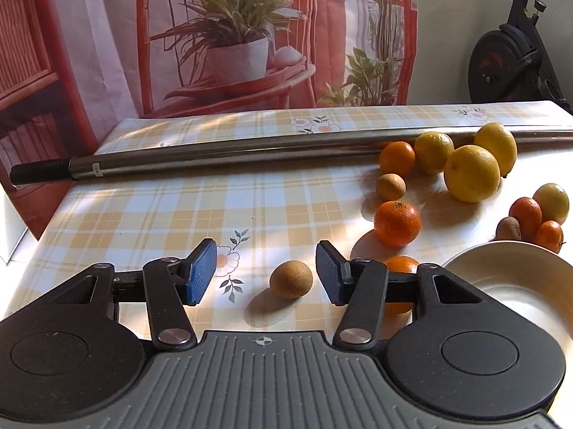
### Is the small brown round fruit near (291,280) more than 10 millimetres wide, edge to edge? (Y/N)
Y

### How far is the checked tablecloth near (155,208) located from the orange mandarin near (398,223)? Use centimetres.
22.4 centimetres

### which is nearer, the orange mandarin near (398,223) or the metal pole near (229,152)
the orange mandarin

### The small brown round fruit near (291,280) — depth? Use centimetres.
19.8 centimetres

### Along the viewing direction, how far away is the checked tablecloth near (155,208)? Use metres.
0.294 metres

